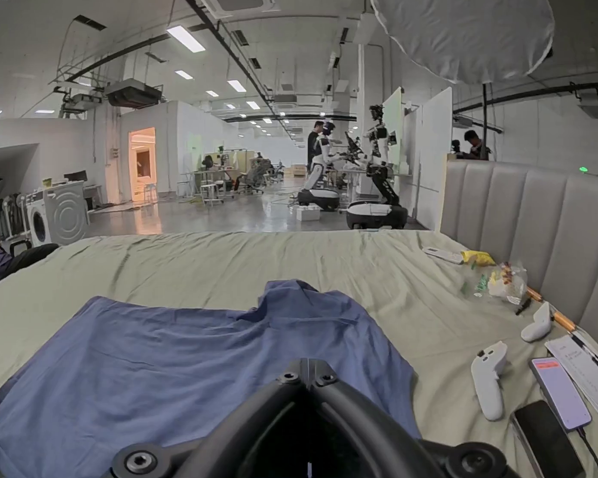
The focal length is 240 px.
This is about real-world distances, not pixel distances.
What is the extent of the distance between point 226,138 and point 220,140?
232 mm

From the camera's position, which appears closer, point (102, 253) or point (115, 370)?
point (115, 370)

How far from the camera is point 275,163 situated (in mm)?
6959

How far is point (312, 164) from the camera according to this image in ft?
13.11

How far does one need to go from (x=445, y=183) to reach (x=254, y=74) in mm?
7835

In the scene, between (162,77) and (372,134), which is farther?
(162,77)

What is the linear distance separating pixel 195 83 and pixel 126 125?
251.3cm

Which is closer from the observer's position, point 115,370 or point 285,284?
point 115,370

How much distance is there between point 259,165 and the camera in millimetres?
6441

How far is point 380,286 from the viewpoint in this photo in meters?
0.56

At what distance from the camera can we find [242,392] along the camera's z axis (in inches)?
10.91

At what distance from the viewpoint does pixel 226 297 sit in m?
0.52

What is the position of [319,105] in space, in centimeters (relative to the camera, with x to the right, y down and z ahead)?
(59.8, -426.4, 704.9)

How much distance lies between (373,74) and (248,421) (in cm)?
671.8

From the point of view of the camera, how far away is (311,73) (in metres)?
6.70

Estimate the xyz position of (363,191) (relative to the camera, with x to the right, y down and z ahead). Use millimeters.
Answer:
(1281, -974, 4762)

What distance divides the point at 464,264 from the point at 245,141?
7447mm

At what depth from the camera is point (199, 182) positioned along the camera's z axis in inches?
252.96

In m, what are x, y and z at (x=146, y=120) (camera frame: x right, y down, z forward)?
(-4.570, -3.615, 5.922)

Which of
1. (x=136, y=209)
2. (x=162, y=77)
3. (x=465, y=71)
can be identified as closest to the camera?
(x=465, y=71)

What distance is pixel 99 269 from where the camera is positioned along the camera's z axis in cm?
65.1

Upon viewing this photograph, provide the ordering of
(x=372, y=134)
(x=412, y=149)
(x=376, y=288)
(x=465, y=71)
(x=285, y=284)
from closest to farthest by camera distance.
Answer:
1. (x=285, y=284)
2. (x=376, y=288)
3. (x=465, y=71)
4. (x=372, y=134)
5. (x=412, y=149)

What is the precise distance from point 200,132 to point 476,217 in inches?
312.45
